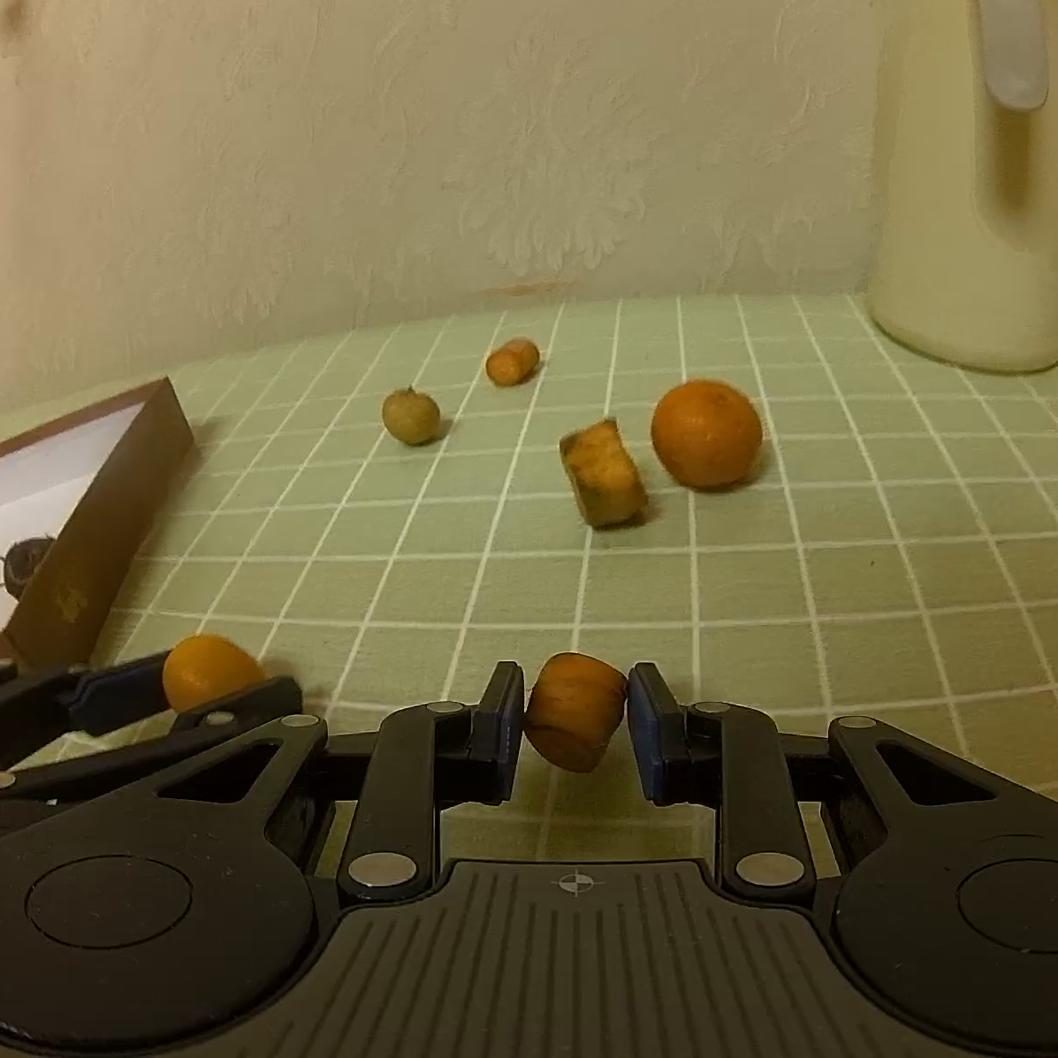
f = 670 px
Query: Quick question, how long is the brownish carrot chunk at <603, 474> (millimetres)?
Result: 37 millimetres
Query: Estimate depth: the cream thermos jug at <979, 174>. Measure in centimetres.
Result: 23.8 centimetres
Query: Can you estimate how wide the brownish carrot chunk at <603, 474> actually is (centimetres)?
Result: 2.3 centimetres
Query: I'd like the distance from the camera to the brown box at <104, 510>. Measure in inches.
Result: 9.9 inches
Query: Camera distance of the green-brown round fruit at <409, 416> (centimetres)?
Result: 29.6 centimetres
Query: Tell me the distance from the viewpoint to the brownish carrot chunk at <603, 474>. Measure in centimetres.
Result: 22.5 centimetres
